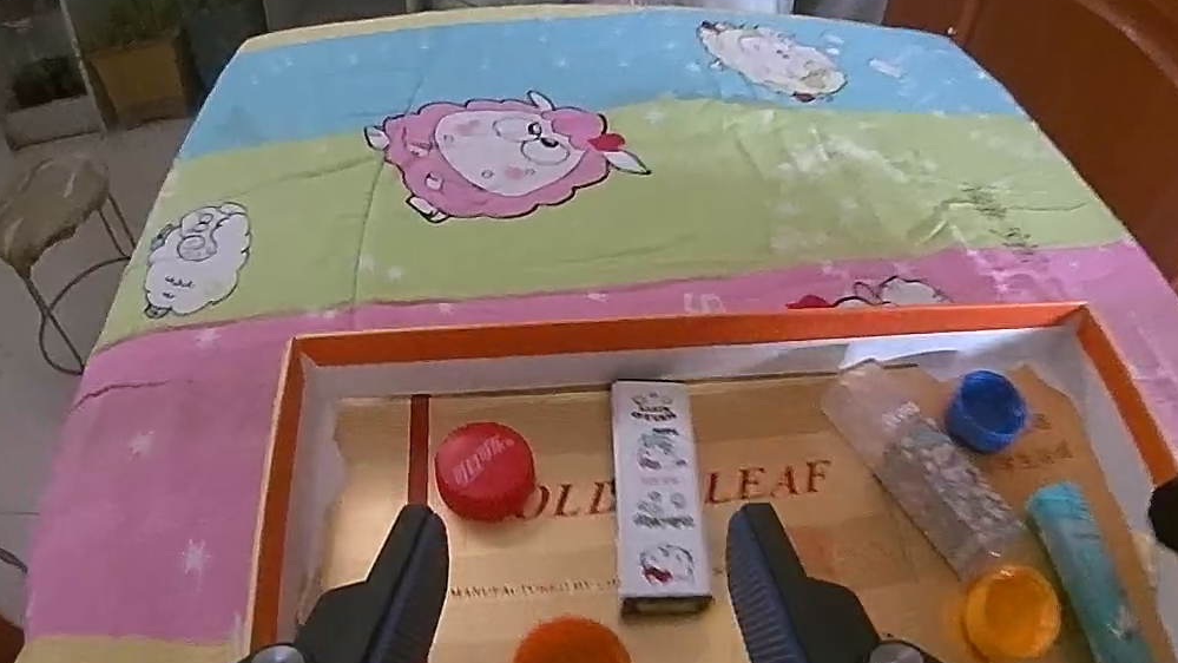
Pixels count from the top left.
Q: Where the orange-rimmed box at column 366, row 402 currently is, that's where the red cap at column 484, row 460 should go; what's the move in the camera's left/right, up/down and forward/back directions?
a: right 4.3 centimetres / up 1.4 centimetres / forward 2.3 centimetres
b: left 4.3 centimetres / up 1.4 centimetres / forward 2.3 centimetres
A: b
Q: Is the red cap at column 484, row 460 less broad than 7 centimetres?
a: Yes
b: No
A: a
